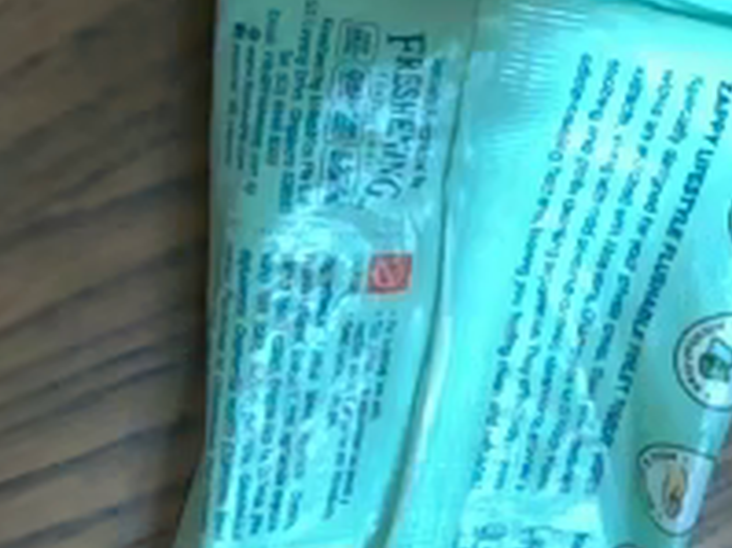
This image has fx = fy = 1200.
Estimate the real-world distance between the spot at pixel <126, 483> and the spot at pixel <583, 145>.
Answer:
Roughly 0.086 m
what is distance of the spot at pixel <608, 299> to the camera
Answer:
Roughly 0.144 m
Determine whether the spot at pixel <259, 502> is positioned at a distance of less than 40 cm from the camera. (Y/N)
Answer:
Y
